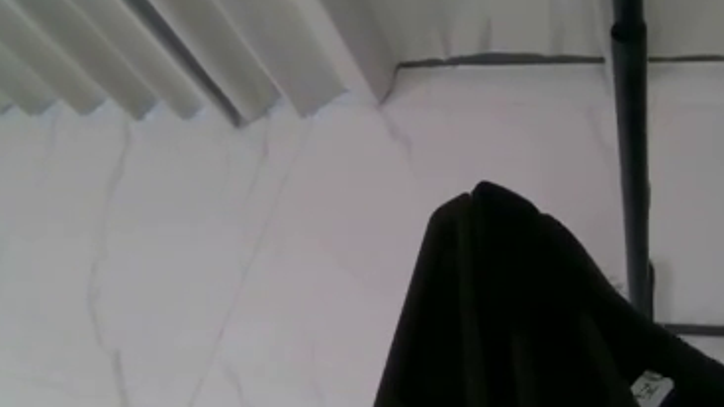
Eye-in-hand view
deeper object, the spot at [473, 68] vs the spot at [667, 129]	the spot at [473, 68]
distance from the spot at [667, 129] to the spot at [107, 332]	1.29 m
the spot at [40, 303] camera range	1.62 m
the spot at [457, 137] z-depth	1.42 m
